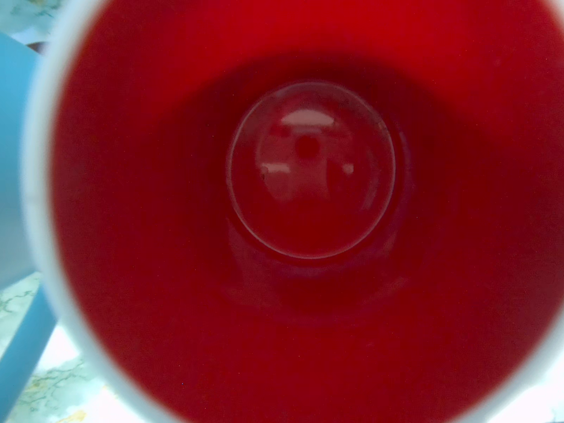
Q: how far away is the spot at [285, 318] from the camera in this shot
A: Roughly 7.3 centimetres.
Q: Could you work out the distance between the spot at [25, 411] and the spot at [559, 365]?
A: About 34.5 centimetres.
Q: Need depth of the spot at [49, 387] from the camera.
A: Estimated at 16.0 centimetres.
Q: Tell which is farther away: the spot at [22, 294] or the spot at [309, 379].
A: I'd go with the spot at [22, 294].
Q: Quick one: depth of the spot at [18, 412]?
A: 16.4 centimetres, roughly.
